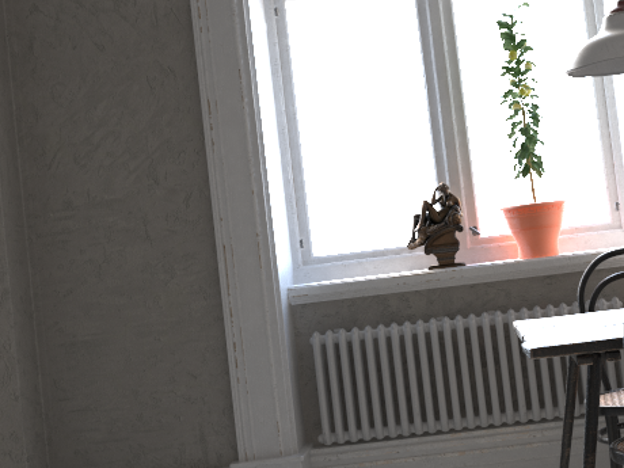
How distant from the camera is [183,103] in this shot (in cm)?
448

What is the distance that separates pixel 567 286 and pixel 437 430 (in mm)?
735

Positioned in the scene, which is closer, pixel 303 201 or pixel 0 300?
pixel 0 300

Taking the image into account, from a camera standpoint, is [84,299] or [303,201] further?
[303,201]

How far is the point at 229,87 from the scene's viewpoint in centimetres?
443

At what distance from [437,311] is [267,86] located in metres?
1.09

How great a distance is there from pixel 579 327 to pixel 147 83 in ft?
6.41

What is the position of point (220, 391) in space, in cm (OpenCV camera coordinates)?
(-33, 57, 447)

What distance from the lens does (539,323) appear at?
12.1 feet

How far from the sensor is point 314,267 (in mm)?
4791

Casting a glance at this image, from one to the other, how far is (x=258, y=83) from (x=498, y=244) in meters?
1.13

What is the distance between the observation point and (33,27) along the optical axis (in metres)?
4.56

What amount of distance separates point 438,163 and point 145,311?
1263mm

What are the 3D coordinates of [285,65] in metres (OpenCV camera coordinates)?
(-0.11, -0.68, 4.83)

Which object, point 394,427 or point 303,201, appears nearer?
point 394,427

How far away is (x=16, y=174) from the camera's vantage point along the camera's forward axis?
4.54 m

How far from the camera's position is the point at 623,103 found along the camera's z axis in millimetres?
4420

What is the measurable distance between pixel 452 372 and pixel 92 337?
132cm

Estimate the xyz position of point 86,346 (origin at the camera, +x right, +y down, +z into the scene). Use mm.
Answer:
(-817, 407, 4534)

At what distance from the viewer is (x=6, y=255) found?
436 cm

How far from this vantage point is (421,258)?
4737 millimetres
